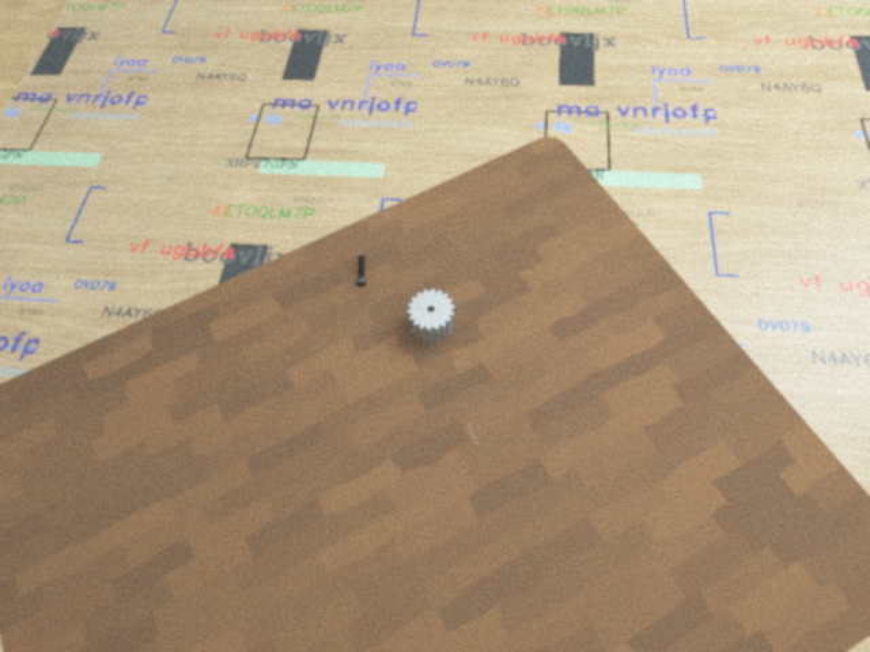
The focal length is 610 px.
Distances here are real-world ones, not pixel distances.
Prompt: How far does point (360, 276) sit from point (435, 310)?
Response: 2.7 inches

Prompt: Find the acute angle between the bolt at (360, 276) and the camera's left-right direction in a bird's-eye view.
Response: 88°

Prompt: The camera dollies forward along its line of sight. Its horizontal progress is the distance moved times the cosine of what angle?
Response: 62°

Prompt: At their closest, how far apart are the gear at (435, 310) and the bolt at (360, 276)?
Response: 1.7 inches

